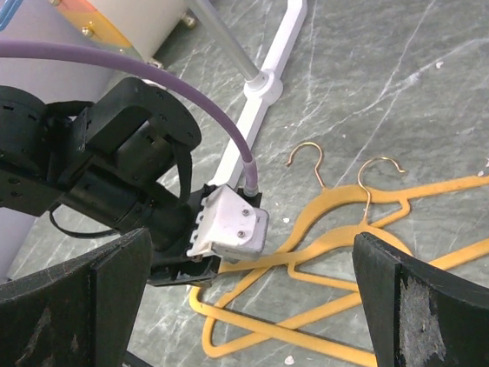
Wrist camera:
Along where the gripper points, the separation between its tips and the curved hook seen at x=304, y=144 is 27 centimeters.
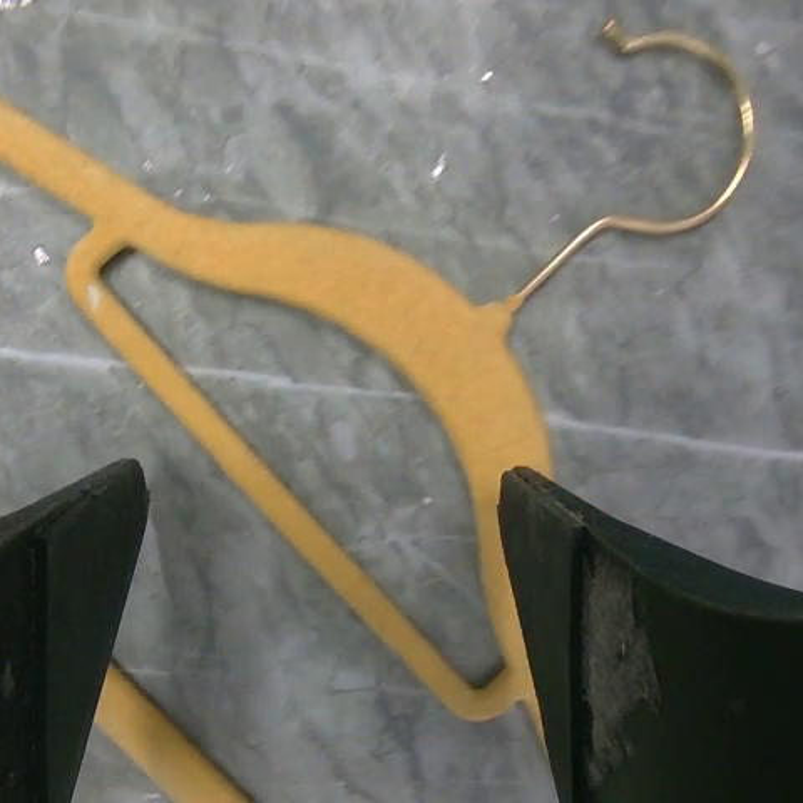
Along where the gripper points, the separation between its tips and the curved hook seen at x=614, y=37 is 9 centimeters.
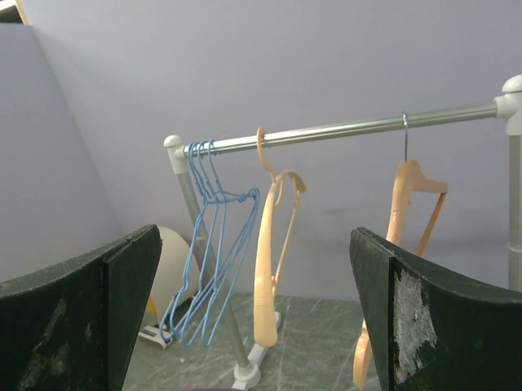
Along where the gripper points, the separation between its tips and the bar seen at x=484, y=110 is 22 centimeters.
